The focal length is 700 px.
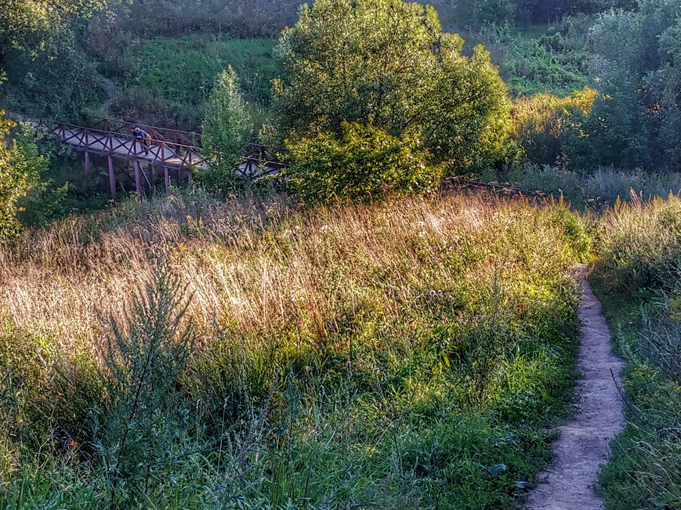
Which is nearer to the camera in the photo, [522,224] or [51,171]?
[522,224]

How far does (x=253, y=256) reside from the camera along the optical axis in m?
7.83

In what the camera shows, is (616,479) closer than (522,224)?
Yes

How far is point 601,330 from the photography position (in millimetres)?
8897

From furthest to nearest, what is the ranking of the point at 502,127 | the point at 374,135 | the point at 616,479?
the point at 502,127, the point at 374,135, the point at 616,479

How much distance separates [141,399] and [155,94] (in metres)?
33.0

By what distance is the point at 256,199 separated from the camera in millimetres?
13542

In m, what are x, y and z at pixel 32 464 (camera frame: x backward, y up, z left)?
(-3.92, -1.16, 1.71)

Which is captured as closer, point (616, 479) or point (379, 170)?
point (616, 479)

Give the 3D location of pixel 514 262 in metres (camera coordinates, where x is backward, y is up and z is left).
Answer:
(-8.87, -0.10, -2.22)

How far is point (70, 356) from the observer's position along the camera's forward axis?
5.12 m

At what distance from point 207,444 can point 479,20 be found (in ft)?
140

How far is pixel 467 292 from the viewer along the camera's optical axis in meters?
7.39

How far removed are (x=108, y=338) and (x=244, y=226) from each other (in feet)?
16.4

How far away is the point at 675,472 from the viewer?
12.9ft

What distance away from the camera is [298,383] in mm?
5529

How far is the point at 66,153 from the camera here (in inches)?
1130

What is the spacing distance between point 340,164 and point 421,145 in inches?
134

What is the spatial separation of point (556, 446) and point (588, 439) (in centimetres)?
29

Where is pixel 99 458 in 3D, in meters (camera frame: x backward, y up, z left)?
(-4.23, -1.22, 1.44)

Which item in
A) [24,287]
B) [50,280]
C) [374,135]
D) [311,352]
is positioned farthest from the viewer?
[374,135]

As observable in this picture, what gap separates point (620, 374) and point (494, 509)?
3086 mm

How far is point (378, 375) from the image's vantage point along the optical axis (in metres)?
5.80
